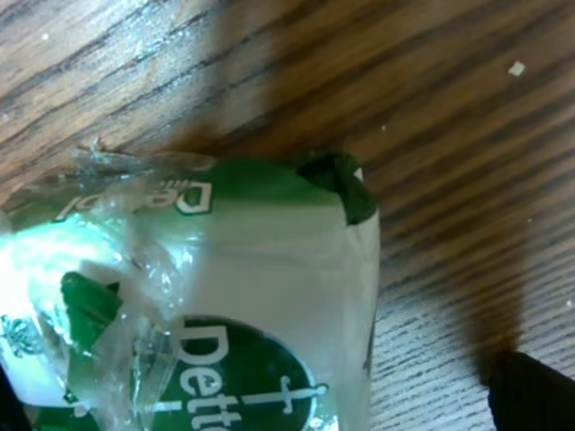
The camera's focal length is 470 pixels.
Between the spot at pixel (143, 392) and the spot at pixel (242, 133), how far is it? Report lengths in centimetres.
Answer: 4.2
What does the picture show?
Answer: A green-and-white Dettol packet with crinkled clear plastic on it lies on a wood-grain surface, with dark gripper tips at the edges.
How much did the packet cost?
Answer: The photo can't tell us its price.
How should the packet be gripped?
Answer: Gently, by its opposite sides.
